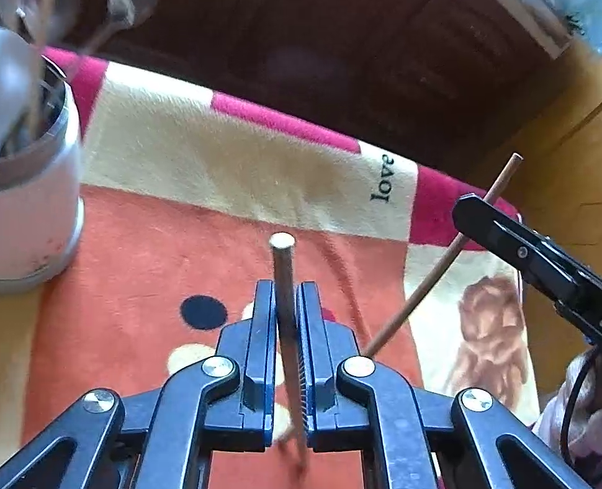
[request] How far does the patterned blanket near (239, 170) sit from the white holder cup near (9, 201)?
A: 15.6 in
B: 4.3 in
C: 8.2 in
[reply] C
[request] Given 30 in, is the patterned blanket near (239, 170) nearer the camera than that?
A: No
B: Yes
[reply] B
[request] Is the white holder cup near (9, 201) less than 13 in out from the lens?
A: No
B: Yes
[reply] B
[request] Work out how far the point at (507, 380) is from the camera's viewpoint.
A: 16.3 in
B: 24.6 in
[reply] A
